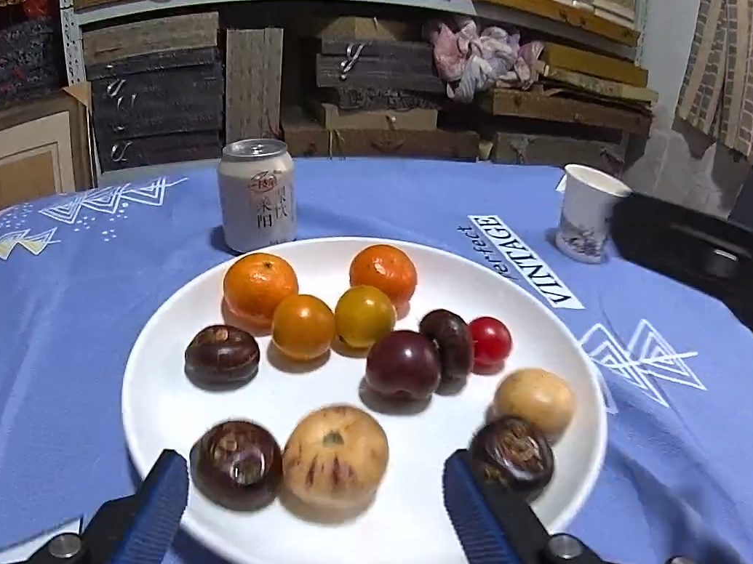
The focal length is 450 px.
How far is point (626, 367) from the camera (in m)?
0.273
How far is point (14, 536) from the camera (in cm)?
17.6
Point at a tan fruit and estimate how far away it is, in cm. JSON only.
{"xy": [339, 451], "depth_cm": 17.6}
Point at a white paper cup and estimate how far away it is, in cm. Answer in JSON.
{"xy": [594, 192], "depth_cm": 34.5}
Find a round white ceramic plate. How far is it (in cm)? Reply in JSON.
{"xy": [403, 546], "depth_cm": 17.6}
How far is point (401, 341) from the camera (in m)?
0.228
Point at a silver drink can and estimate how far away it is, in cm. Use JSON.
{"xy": [257, 192], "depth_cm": 34.2}
